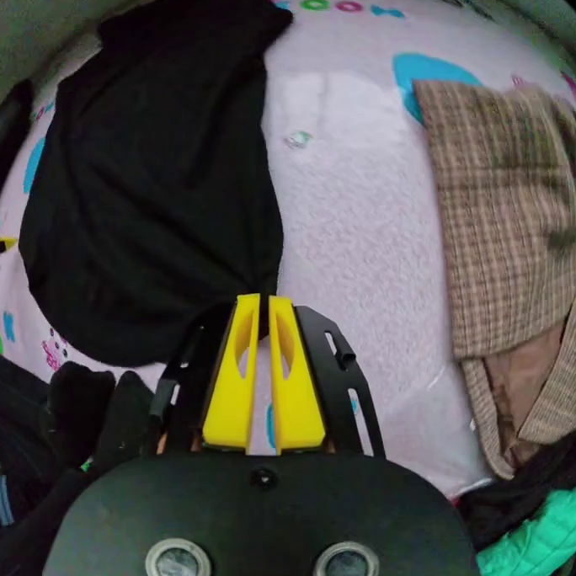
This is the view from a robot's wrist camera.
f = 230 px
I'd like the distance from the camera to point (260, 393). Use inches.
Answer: That's 7.4in.
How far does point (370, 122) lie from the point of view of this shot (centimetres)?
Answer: It's about 16.2cm away.
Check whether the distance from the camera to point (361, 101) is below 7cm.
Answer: no
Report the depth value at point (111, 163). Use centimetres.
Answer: Somewhere near 18.8cm.
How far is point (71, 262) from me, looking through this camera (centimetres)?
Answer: Approximately 20.4cm.
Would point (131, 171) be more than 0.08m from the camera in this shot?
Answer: yes
